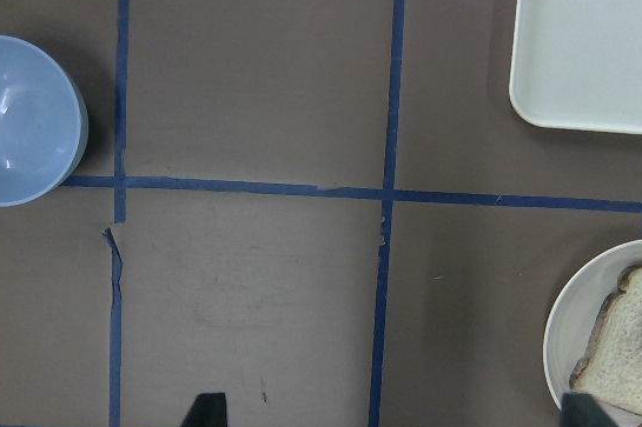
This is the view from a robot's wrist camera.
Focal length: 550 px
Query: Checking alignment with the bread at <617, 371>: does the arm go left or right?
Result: Right
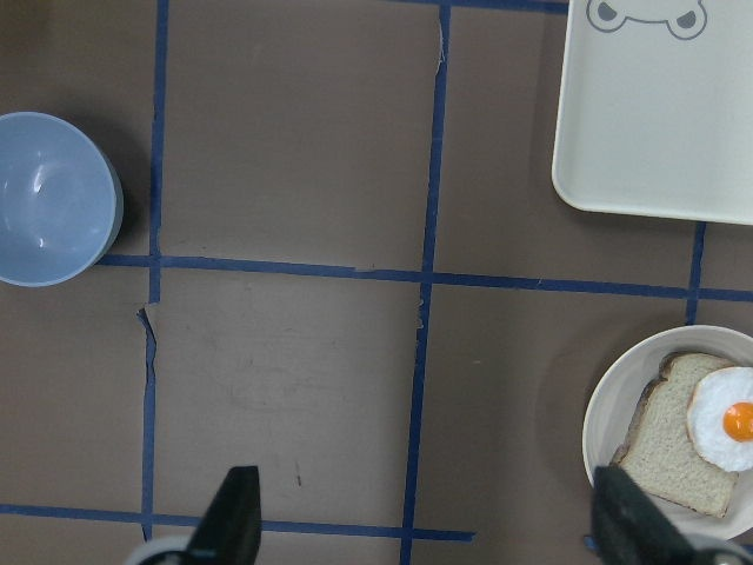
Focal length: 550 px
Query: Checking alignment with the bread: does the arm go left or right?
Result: Right
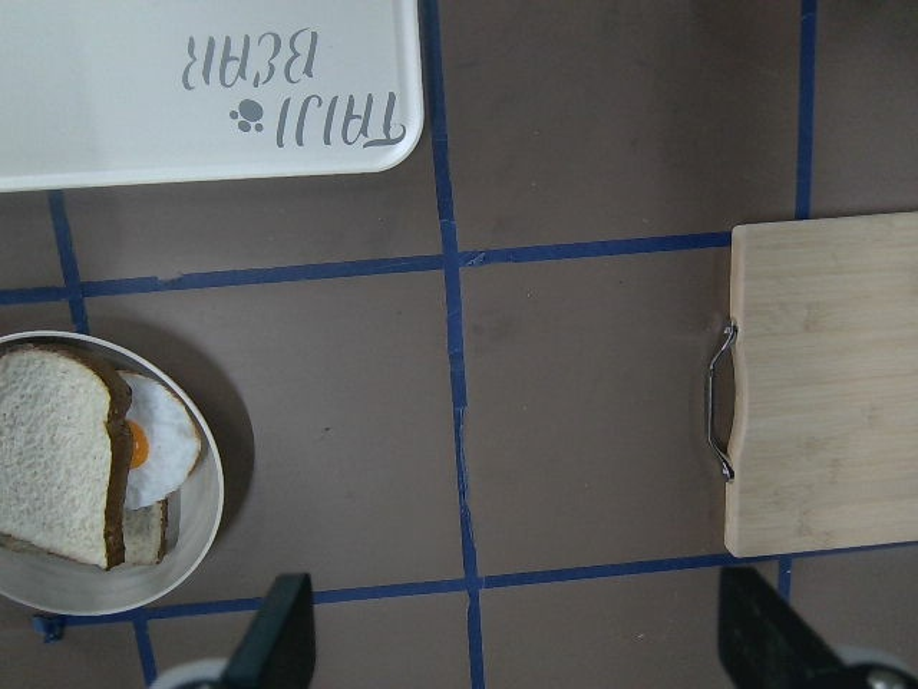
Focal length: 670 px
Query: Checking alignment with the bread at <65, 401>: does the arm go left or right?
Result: Left
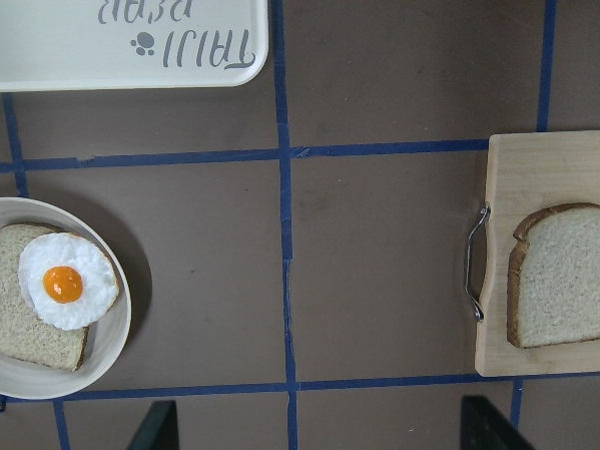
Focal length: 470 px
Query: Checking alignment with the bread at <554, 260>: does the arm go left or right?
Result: Right
